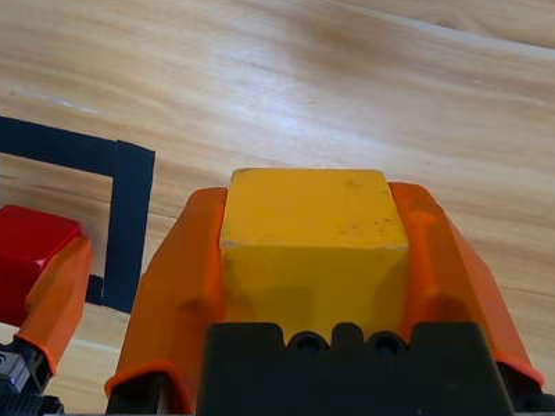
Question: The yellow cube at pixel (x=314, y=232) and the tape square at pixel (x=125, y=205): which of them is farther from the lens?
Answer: tape square

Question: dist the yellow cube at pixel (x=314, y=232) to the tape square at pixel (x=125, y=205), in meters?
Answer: 0.184

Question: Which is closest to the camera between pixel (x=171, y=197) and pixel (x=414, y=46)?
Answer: pixel (x=414, y=46)

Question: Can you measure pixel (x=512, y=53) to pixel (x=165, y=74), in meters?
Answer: 0.153

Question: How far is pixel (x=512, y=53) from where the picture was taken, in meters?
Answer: 0.226

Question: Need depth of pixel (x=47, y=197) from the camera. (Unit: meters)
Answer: 0.284

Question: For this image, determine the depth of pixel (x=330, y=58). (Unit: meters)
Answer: 0.235

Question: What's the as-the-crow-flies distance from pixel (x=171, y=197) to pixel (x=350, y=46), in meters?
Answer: 0.116

